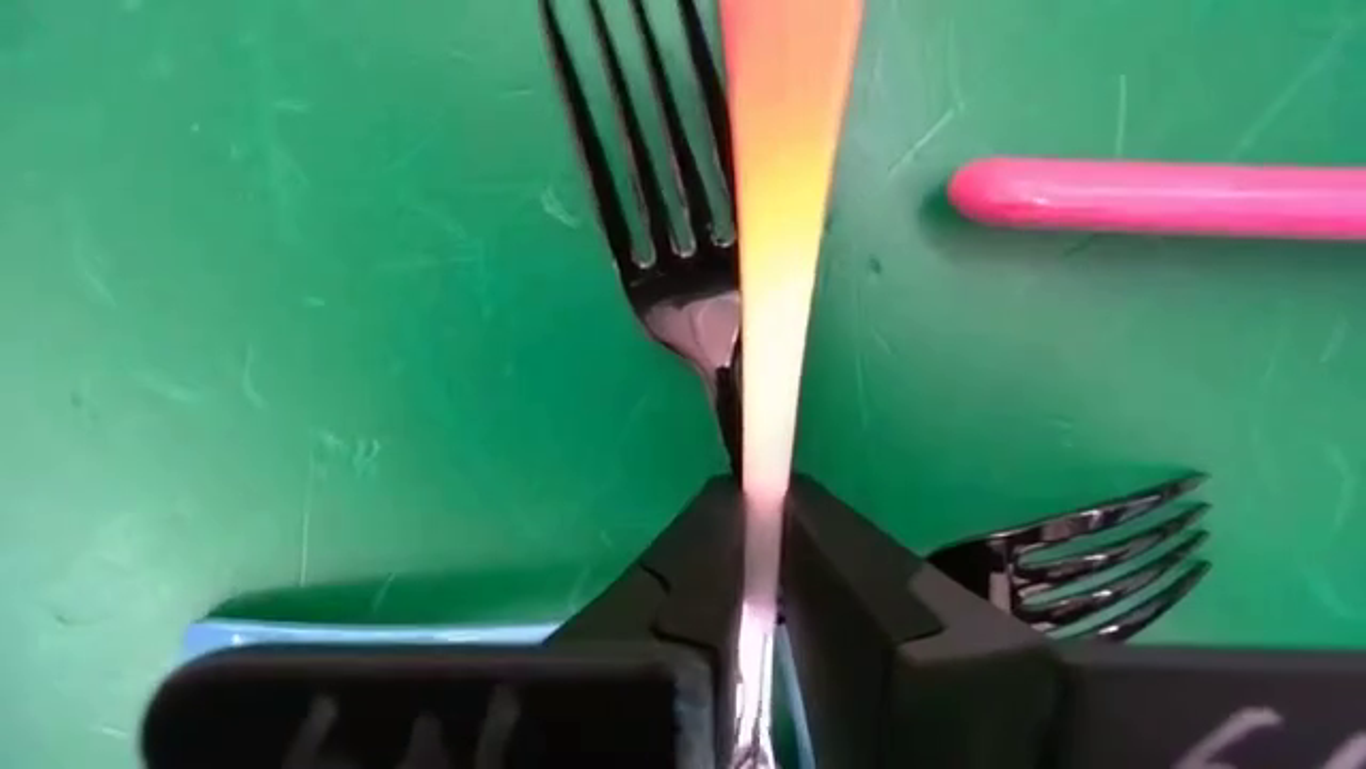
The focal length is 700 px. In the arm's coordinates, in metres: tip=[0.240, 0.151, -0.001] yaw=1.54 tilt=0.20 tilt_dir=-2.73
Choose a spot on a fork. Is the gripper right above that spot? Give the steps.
Fork: pixel (679, 287)
Spot straight below the gripper: (763, 505)
Gap right in the image: about -0.013 m
Gap up in the image: about 0.034 m
Image right, in the arm's axes = (cos(yaw), sin(yaw)) = (cos(1.54), sin(1.54)) = (0.031, 1.000)
Image up, in the arm's axes = (-sin(yaw), cos(yaw)) = (-1.000, 0.031)
Move = gap right * image right + gap up * image up = -0.013 * (0.031, 1.000) + 0.034 * (-1.000, 0.031) = (-0.034, -0.012) m
Goal = tip + move = (0.240, 0.151) + (-0.034, -0.012) = (0.206, 0.139) m
Length of the move = sqrt((-0.034)^2 + (-0.012)^2) = 0.036 m
Lined up (within 0.02 m)? 0.036 >= 0.02, so no
